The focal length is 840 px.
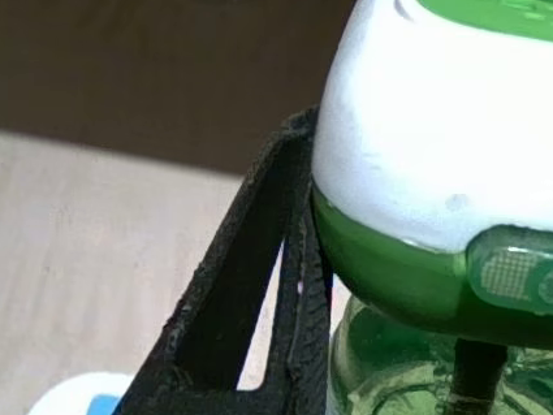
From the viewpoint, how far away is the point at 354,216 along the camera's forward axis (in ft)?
0.270

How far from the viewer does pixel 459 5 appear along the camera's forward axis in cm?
8.2

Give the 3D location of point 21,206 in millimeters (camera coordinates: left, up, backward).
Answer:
(93, 1, -341)

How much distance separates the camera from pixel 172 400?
78 millimetres

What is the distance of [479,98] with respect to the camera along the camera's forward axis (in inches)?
2.99

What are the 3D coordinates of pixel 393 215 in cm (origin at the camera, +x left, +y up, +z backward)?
(-1.1, -0.1, -7.9)

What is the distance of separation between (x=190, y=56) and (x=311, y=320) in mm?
299

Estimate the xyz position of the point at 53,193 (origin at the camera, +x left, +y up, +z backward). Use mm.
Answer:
(82, 6, -343)

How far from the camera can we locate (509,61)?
0.077 metres

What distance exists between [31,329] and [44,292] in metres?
0.014

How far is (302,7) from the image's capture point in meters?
0.389

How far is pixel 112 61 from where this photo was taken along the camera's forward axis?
0.376 metres

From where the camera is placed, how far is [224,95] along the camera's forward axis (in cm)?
36.4

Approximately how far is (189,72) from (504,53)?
303mm

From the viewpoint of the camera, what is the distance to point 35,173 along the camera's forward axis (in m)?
0.348
